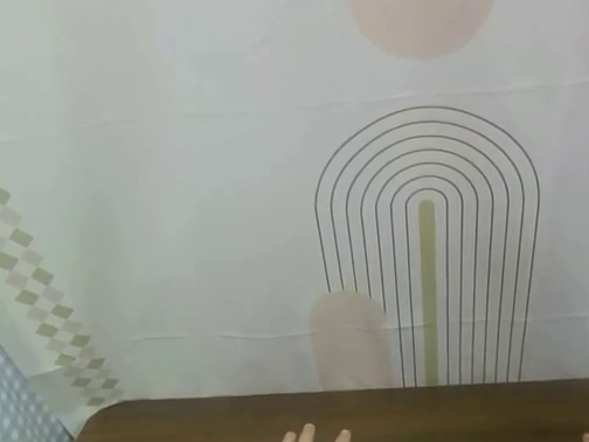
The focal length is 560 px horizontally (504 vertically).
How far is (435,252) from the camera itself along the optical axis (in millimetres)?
626

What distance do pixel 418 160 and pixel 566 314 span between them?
294 mm

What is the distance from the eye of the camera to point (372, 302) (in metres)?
0.661

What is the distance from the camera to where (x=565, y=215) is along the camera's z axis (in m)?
0.575

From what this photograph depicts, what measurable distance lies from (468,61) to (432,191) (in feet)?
0.485

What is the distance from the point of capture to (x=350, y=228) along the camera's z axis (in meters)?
0.618

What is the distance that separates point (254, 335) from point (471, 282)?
0.279m

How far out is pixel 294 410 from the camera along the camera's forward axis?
0.736 meters

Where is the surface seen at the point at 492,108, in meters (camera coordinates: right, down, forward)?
(0.189, -0.120, 0.530)

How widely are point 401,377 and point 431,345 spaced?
0.239ft

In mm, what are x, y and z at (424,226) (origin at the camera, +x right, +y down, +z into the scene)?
(144, 6, 612)

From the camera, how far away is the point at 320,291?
25.93 inches

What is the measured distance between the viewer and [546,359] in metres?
0.680

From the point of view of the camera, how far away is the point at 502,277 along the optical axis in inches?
24.72

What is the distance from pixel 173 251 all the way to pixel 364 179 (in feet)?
0.762

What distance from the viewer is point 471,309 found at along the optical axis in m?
0.659

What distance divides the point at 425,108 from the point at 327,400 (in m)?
0.440

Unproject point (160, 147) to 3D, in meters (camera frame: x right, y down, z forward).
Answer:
(-0.126, -0.076, 0.591)
